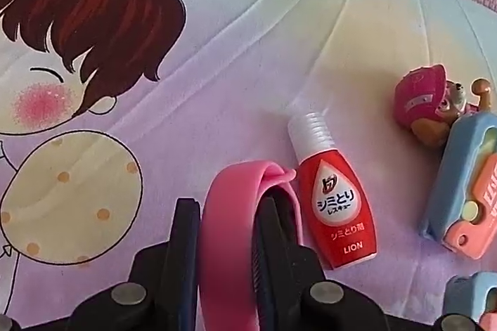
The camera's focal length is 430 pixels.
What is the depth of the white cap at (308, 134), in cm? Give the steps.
True span ≈ 2.1 cm
Opposite edges: (300, 113), (316, 153)
Span in pixels = sqrt((316 - 300)^2 + (153 - 113)^2) = 43 px
Distance from the camera = focal length * true span / span in pixels = 430 * 2.1 / 43 = 21.0 cm
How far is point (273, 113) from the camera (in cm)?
21.8
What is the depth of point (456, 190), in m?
0.182
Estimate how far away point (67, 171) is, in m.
0.186
